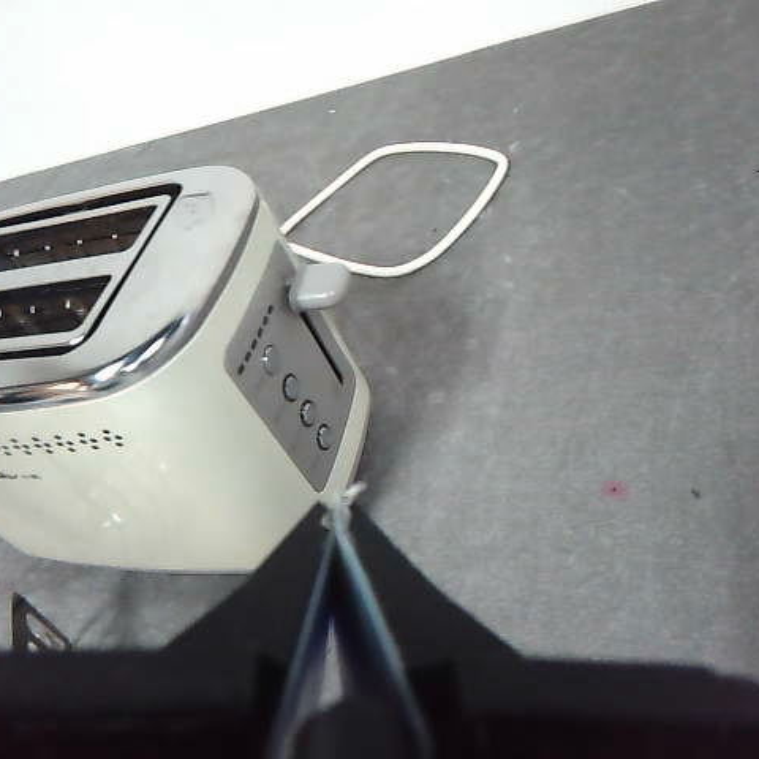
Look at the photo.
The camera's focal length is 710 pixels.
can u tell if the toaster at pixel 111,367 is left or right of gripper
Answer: Looks like left.
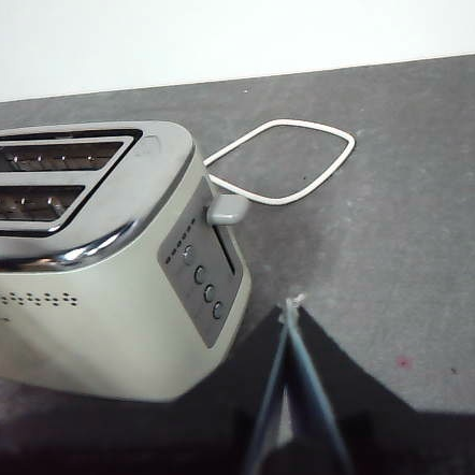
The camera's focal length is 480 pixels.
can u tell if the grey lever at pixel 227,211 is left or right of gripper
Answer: Looks like left.
